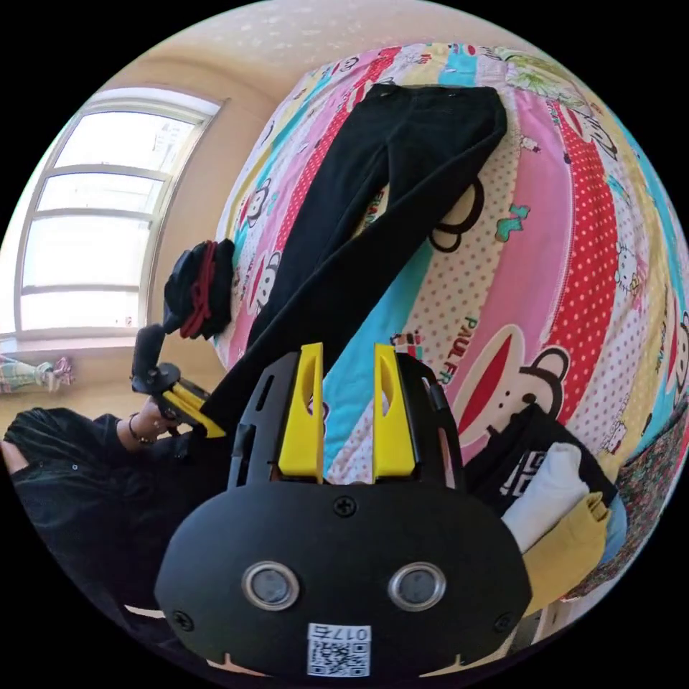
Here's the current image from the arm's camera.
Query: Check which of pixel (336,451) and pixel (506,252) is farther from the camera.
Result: pixel (336,451)
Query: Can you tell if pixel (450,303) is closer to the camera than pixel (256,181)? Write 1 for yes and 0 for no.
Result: 1
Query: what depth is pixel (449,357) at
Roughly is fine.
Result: 29 cm
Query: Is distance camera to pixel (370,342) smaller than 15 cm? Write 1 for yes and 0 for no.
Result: 0
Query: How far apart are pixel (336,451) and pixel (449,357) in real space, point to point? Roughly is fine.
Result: 30 cm
